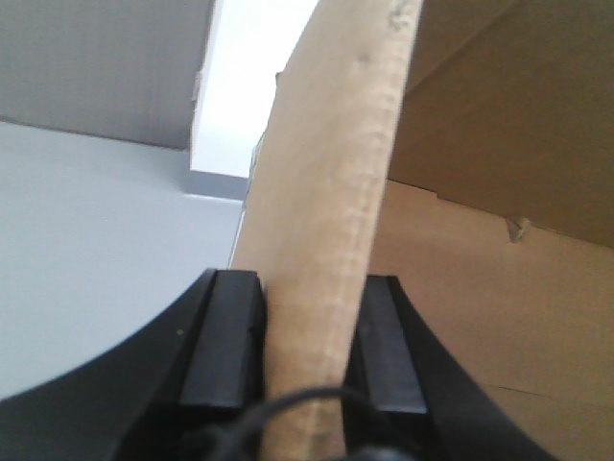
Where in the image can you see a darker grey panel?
(97, 58)

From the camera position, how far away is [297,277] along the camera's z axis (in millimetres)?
94

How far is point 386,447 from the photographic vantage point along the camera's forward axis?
0.073 m

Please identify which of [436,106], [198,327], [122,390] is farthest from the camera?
[436,106]

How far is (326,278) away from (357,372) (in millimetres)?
16

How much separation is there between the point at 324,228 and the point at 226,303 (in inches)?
1.02

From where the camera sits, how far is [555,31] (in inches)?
6.51

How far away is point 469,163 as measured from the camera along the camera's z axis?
12.04 inches

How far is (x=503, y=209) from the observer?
1.185ft

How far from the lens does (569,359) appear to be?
1.196ft

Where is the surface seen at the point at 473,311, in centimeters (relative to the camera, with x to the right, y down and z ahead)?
(13.2, 7.7, 35.8)

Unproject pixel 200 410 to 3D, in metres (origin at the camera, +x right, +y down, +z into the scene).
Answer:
(-0.015, 0.031, 0.073)

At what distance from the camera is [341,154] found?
93 mm

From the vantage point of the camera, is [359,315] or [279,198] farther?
[279,198]

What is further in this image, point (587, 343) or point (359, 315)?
point (587, 343)

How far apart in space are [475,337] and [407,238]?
88 mm

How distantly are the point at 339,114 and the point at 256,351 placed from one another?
0.167 ft

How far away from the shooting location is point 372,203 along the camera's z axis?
0.085 m
